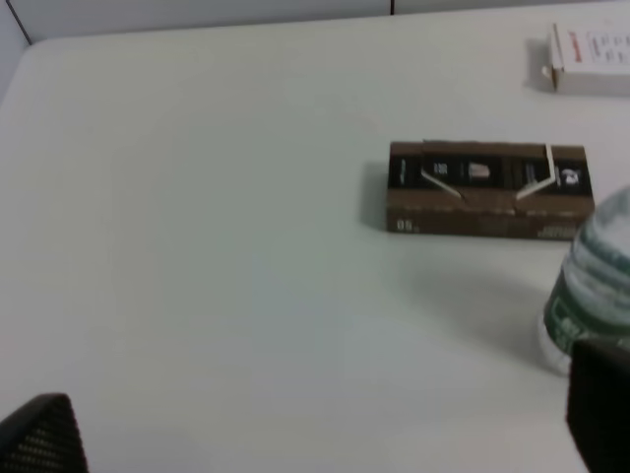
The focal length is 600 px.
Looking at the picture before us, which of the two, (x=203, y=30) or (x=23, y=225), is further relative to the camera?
(x=203, y=30)

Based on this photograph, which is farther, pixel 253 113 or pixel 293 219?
pixel 253 113

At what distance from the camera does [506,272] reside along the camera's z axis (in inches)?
17.64

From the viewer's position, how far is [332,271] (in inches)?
18.13

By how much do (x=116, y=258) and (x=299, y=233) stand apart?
0.488 ft

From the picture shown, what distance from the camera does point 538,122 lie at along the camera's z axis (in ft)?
1.780

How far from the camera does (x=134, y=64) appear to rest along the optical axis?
25.42 inches

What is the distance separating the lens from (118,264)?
18.95 inches

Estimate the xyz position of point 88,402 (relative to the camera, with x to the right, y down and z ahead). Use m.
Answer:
(-0.154, 0.116, 0.411)

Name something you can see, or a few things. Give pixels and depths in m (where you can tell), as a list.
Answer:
- brown box [489,190]: 0.454 m
- water bottle [591,286]

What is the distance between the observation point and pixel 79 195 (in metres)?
0.532

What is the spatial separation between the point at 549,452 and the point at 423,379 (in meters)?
0.085

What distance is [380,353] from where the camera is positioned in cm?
41.5

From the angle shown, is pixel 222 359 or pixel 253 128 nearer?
pixel 222 359

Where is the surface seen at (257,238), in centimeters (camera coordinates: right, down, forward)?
(-4.7, 0.5, 48.6)

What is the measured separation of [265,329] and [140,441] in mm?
110

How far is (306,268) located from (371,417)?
12.6cm

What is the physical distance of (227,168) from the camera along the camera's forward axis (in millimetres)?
539
